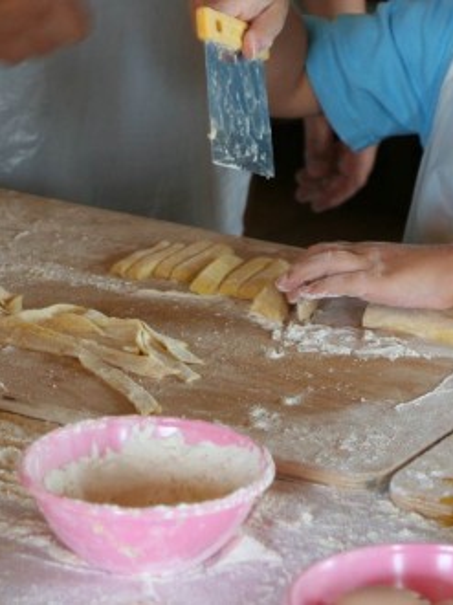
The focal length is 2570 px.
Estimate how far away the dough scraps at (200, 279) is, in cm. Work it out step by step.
Edge pixels: (115, 261), (289, 318)
Actual size ≈ 12.9 cm
Size in pixels = √((289 - 115)² + (318 - 261)²) = 183 px
Depth = focal length · actual size / size in pixels = 2570 · 12.9 / 183 = 181.2 cm
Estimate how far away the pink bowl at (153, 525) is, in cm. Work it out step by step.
Edge pixels: (21, 479), (274, 479)
Actual size ≈ 14.3 cm
Size in pixels = 274 - 21 = 253 px
Depth = focal length · actual size / size in pixels = 2570 · 14.3 / 253 = 145.3 cm
